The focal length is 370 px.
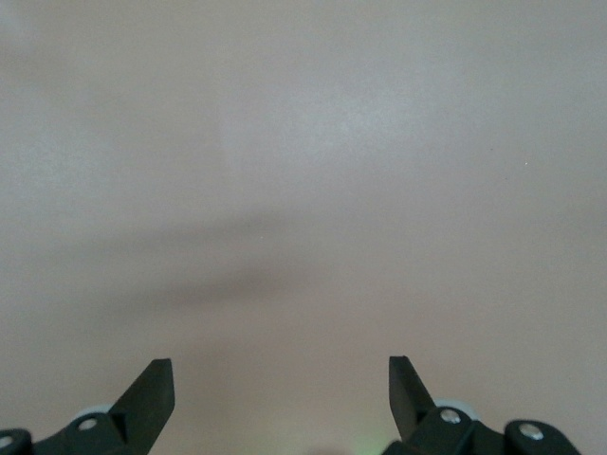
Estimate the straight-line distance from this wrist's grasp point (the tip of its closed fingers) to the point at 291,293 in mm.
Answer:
482

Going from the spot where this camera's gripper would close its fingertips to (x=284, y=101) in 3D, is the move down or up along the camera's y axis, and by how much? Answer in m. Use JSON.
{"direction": "up", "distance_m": 0.262}

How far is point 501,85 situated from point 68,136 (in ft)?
2.301

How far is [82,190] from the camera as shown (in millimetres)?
604

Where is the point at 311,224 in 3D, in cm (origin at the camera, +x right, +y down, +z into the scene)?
(0.9, -0.8, 62.2)

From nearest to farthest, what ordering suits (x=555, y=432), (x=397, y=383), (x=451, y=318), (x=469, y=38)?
(x=555, y=432) → (x=397, y=383) → (x=469, y=38) → (x=451, y=318)

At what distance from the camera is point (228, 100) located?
58.2 cm

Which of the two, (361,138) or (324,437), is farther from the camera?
(324,437)

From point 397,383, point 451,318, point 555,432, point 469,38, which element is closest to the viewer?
point 555,432

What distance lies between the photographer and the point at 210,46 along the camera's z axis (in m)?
0.566

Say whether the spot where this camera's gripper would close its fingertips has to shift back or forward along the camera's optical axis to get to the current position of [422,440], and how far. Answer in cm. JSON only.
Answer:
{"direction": "back", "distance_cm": 6.9}

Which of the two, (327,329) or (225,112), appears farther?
(327,329)

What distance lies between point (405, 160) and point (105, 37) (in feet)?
1.672

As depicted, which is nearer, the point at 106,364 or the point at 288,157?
the point at 288,157

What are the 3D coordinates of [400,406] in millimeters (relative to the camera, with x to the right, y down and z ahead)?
(35, 65, 134)

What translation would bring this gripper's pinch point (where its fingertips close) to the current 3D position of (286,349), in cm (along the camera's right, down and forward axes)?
(-2.3, 15.7, 49.7)

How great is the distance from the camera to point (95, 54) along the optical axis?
566mm

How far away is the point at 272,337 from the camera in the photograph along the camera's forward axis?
0.657 m

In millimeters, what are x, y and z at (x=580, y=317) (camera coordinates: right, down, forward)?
(498, 160, 659)

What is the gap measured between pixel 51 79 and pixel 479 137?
2.265 feet

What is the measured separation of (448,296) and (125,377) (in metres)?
0.601

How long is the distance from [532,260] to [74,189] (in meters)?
0.791

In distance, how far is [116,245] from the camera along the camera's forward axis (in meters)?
0.623

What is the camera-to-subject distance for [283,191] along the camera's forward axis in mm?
611

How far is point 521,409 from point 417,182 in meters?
0.483

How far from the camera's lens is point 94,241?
2.039 ft

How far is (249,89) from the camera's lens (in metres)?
0.579
